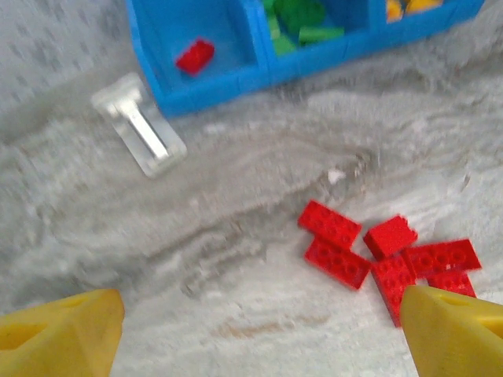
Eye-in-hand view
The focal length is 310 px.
Prompt: If this camera image were flipped horizontally twice, which side of the studs-up red brick at pixel <391, 236> would the green plastic brick at pixel <308, 34> be on: left or right?
Response: left

Prompt: Would the studs-up red brick at pixel <391, 236> have to move rightward in the image to sit directly above or below the green plastic brick at pixel <308, 34>?
Response: no

